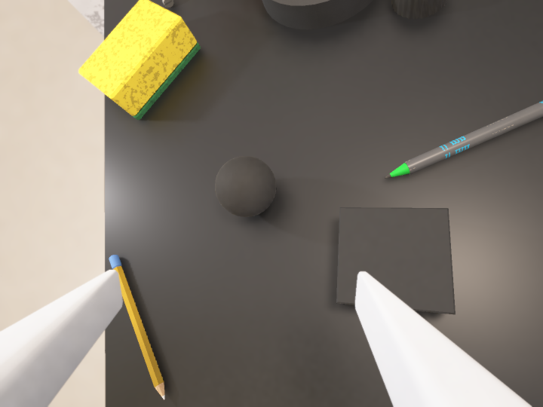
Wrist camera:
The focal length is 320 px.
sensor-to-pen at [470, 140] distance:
20 centimetres
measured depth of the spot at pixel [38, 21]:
208 centimetres
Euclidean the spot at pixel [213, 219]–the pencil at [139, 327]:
9 centimetres
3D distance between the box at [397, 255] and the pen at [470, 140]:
9 centimetres
